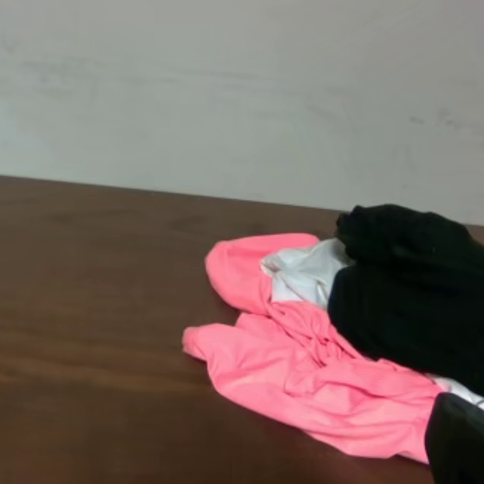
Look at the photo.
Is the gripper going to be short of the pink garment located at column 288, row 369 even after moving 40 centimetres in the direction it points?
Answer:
no
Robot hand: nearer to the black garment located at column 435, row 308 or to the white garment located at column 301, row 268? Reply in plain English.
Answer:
Looking at the black garment located at column 435, row 308 and the white garment located at column 301, row 268, the one closer to the robot's fingers is the black garment.
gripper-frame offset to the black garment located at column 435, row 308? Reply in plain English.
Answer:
The hand-frame displacement from the fingertips to the black garment located at column 435, row 308 is 16.3 centimetres to the right, 9.4 centimetres down and 20.5 centimetres forward.
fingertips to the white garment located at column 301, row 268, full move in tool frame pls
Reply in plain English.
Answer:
In the gripper's frame, the offset from the fingertips to the white garment located at column 301, row 268 is 9.2 centimetres to the right, 11.0 centimetres down and 30.1 centimetres forward.
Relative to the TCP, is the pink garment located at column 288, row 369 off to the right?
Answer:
yes
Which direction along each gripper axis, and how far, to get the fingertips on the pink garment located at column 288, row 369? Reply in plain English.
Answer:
Using the gripper's own axes, the move from the fingertips to the pink garment located at column 288, row 369 is 6.3 centimetres to the right, 13.5 centimetres down and 19.1 centimetres forward.
